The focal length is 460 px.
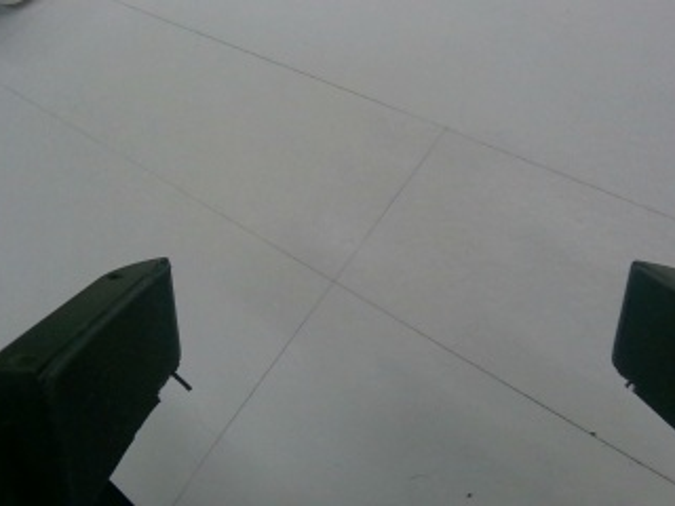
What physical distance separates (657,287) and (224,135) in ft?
0.698

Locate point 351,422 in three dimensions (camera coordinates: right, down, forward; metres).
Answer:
(0.005, 0.062, 0.168)

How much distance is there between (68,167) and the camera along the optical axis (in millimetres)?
254

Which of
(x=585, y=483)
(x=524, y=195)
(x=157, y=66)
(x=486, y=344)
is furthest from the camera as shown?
(x=157, y=66)

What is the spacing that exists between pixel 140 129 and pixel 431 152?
0.527 feet

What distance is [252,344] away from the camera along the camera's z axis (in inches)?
7.45

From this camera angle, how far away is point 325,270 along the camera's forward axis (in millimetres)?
198

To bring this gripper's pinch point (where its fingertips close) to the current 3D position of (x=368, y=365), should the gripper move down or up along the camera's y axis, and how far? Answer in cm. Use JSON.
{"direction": "down", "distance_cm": 3.7}

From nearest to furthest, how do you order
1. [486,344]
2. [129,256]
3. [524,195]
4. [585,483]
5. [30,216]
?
[585,483]
[486,344]
[524,195]
[129,256]
[30,216]

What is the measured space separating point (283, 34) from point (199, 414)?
214mm

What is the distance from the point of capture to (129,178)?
242 mm

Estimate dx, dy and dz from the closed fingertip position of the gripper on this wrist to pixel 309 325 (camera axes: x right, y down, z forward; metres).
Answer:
(-0.024, 0.023, 0.076)

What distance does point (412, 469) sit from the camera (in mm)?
158

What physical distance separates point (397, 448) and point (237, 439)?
0.060 m

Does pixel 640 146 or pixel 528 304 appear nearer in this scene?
pixel 528 304

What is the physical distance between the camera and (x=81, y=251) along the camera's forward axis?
0.227 metres

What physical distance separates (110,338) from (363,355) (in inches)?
4.71

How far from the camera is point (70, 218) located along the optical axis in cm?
23.7

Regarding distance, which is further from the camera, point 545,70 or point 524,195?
point 545,70

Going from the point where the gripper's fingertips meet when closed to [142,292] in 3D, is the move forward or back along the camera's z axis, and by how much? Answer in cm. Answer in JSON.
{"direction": "back", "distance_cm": 3.1}

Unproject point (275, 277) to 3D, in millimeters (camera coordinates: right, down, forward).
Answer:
(-27, 11, 201)

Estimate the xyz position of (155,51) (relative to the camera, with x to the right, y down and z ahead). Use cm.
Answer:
(-11.3, -12.5, 28.5)

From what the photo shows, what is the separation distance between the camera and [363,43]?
0.256 meters

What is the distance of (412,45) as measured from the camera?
0.248 metres

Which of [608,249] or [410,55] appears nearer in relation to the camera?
[608,249]

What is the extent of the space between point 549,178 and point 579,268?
0.044 meters

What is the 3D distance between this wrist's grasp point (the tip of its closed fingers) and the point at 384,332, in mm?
74
